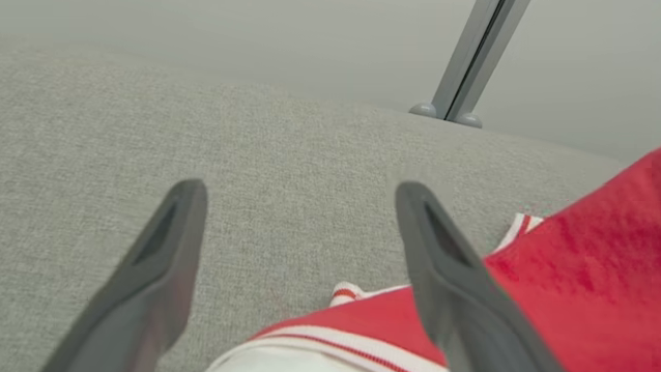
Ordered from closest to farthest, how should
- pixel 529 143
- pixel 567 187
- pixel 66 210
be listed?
pixel 66 210 < pixel 567 187 < pixel 529 143

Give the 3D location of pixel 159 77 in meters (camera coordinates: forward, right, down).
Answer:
(0.367, -0.125, -0.081)

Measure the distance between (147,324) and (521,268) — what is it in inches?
8.32

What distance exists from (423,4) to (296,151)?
16.27 inches

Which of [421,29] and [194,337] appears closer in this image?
[194,337]

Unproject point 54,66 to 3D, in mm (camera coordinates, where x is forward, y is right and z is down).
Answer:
(344, -191, -83)

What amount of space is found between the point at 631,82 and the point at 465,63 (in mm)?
240

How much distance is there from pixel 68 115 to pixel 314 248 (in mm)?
168

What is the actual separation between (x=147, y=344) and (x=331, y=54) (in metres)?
0.645

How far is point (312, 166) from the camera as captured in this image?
0.310m

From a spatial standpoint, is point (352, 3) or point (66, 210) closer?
point (66, 210)

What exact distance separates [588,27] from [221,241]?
2.068 ft

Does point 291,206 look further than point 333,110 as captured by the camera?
No

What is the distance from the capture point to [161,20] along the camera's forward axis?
2.125 feet

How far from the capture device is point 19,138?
0.869 feet

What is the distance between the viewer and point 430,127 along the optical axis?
0.405m

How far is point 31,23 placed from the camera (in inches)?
25.40

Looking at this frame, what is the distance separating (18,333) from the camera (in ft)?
0.589

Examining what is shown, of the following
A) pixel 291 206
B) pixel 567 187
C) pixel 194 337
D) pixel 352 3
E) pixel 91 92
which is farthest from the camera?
pixel 352 3

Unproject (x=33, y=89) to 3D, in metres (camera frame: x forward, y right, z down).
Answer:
(0.309, -0.185, -0.061)

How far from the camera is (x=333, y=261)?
0.806 feet

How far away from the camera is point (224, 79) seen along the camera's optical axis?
38.8 cm

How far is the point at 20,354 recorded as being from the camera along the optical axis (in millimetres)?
174
